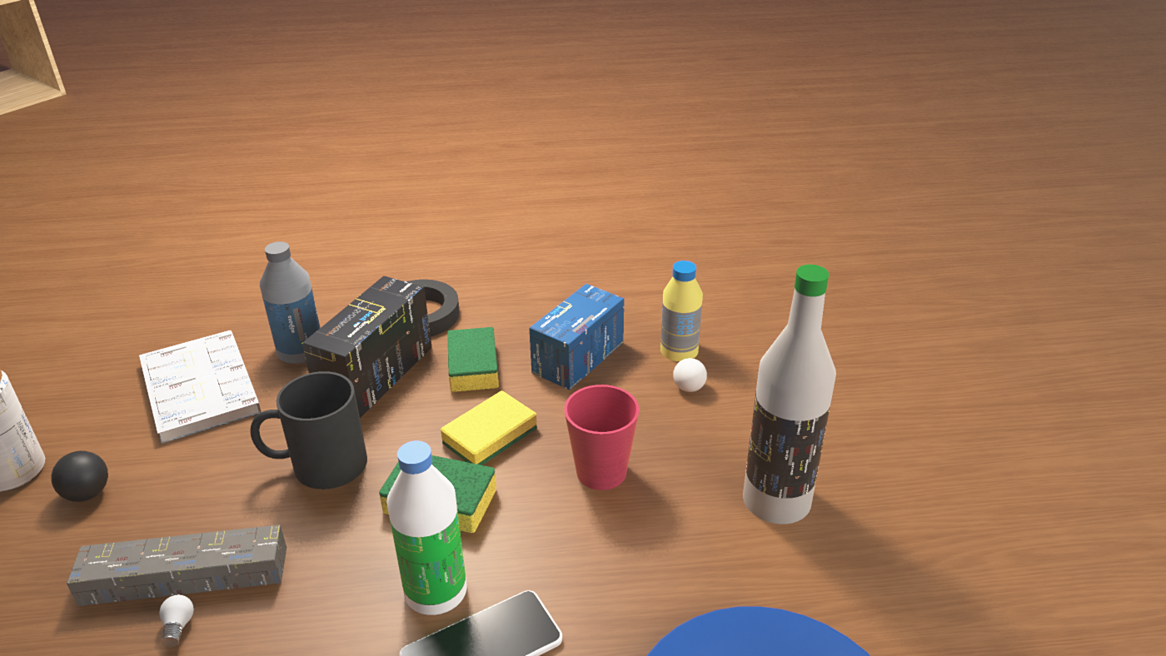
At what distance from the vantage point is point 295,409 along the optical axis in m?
1.09

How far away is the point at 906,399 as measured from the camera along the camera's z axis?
1197 mm

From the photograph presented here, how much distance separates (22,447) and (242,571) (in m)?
0.33

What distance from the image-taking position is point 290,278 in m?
1.21

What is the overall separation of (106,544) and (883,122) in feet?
5.11

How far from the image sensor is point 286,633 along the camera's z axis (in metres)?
0.92

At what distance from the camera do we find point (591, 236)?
153.5 cm

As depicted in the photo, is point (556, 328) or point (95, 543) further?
point (556, 328)

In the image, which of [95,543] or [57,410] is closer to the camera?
[95,543]

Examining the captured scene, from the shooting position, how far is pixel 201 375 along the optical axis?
4.014ft

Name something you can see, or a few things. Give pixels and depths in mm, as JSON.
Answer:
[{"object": "box", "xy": [373, 339], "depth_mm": 1159}]

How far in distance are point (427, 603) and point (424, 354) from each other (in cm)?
42.8

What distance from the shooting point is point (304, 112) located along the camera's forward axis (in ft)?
6.40

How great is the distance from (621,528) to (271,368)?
1.774 ft

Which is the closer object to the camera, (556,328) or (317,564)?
(317,564)

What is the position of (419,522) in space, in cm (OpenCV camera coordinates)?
(-14.9, 17.7, 86.0)

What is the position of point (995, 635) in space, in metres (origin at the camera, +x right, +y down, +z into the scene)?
(0.399, 0.298, 0.912)

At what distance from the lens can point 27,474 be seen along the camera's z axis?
3.549 ft
